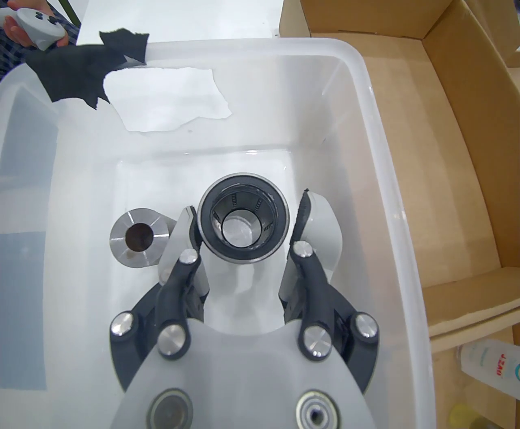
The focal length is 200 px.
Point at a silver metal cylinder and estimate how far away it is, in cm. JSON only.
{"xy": [140, 237], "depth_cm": 12.9}
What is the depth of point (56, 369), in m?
0.146
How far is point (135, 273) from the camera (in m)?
0.166
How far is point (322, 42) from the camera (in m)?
0.100
